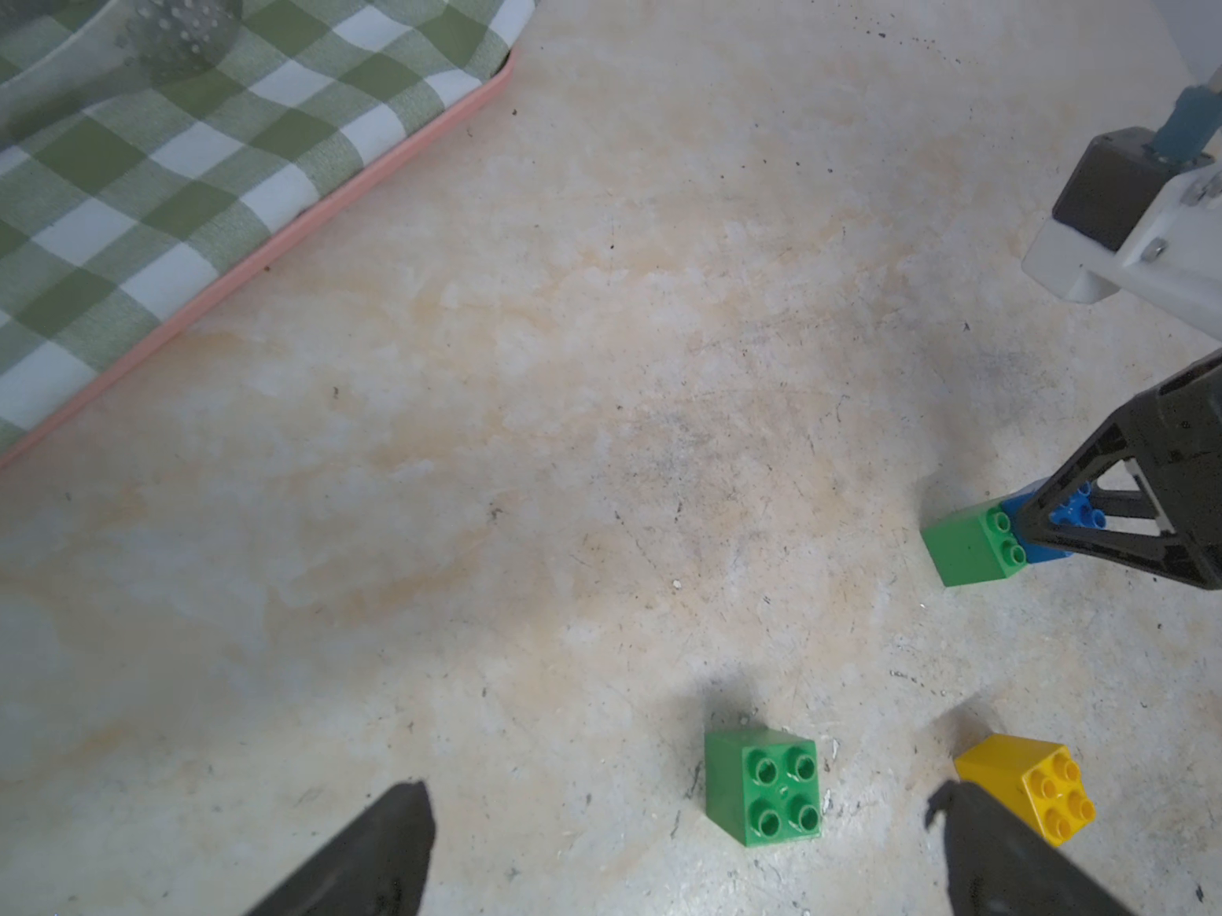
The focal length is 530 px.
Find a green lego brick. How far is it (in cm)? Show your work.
Location: (758, 764)
Endpoints: (706, 790), (818, 783)
Span in pixels = √((818 − 706)² + (790 − 783)²) = 112 px
Actual span ≈ 4.4 cm
Depth = focal length × actual span ÷ span in pixels = 530 × 4.4 ÷ 112 = 20.8 cm
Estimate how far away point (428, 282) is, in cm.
23.2
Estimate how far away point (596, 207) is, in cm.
26.8
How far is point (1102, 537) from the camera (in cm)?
21.8
